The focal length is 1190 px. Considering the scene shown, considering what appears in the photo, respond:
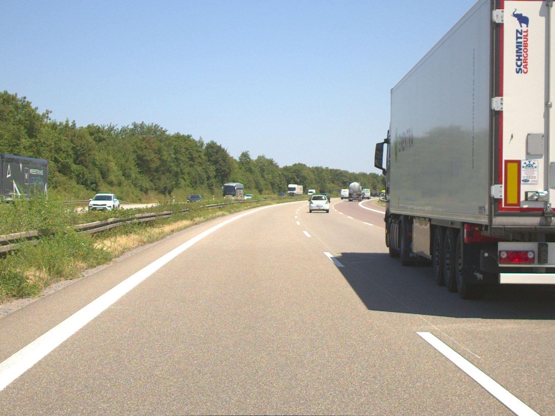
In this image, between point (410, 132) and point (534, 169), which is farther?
point (410, 132)

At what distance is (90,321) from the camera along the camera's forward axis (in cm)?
1394

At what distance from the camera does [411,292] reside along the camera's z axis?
18.7 m

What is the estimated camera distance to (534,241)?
593 inches

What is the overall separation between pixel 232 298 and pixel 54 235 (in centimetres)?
886

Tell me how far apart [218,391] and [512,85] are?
247 inches

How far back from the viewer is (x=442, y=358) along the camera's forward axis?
11111mm

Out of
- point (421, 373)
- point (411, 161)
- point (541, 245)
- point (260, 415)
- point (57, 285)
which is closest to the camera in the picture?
point (260, 415)

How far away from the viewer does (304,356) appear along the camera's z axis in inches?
436

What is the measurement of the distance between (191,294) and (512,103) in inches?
246

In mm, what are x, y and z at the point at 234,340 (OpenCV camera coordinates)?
(-442, 1354, 12225)

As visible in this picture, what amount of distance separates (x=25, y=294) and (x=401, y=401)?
30.4ft

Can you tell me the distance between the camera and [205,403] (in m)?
8.68

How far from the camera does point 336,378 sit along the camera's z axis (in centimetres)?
982

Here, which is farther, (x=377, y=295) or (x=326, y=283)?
(x=326, y=283)

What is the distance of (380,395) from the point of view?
901 cm

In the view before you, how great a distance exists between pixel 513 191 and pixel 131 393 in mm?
6097

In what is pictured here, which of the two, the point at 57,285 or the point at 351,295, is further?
the point at 57,285

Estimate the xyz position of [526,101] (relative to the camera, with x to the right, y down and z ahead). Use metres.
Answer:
(2.75, -1.17, 13.17)

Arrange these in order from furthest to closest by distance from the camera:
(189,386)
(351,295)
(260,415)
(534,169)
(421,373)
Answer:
(351,295) > (534,169) > (421,373) > (189,386) > (260,415)

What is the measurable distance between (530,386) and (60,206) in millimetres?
17164

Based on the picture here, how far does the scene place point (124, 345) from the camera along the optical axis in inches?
464

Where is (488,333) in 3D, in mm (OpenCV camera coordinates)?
(2319, 1373, 13120)
